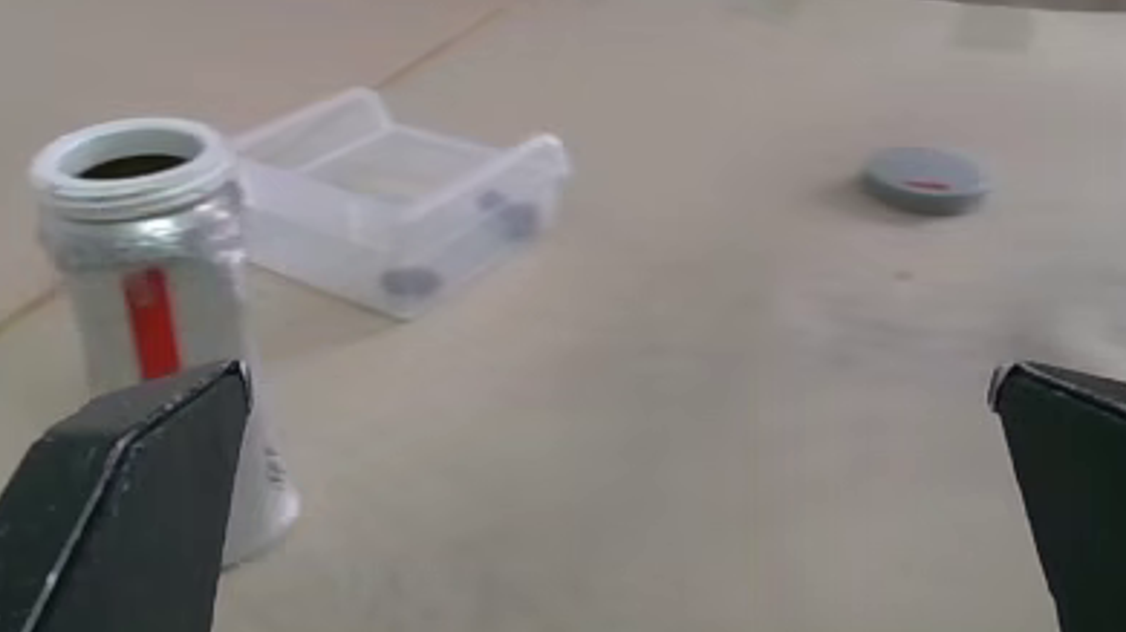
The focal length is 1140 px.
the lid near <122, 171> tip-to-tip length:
44 mm
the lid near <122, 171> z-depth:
268 mm
